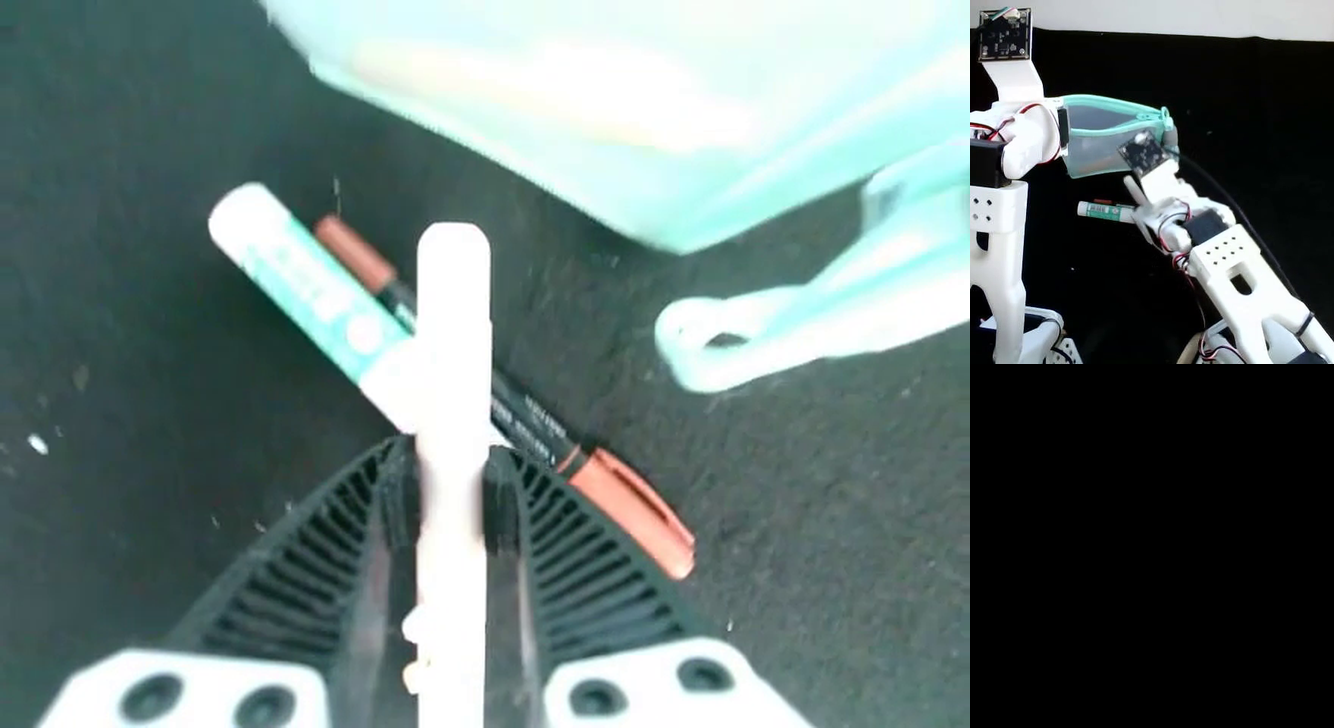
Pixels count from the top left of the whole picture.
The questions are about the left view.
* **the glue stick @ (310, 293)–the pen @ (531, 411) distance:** 0.074 m
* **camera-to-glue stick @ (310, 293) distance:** 0.183 m
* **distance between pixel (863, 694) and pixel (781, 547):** 0.048 m
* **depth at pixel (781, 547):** 0.212 m
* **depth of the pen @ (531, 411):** 0.209 m
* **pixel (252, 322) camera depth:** 0.218 m
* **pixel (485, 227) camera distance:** 0.227 m
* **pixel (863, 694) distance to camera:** 0.204 m
